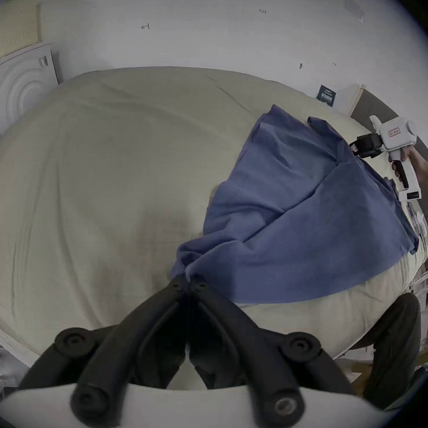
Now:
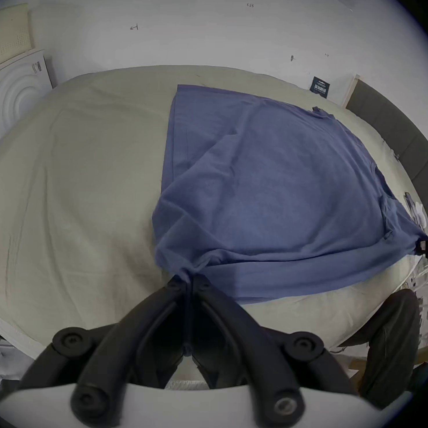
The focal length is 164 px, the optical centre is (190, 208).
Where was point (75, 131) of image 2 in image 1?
[89, 128]
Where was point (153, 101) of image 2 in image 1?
[174, 103]
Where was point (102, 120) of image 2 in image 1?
[119, 118]
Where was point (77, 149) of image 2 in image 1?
[93, 147]
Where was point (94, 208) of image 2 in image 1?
[121, 217]
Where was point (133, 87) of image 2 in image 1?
[148, 87]
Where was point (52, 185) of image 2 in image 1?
[65, 186]
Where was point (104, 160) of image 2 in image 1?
[127, 162]
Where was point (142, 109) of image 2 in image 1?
[163, 110]
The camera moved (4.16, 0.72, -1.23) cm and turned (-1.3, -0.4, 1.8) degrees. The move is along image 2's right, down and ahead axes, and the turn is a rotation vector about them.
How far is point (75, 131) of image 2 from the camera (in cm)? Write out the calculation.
Same point in image 1: (89, 128)
Lens distortion: too large to triangulate
Estimated depth ~ 25.6 cm
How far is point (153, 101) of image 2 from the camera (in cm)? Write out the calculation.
Same point in image 1: (174, 103)
Lens distortion: too large to triangulate
Estimated depth ~ 31.5 cm
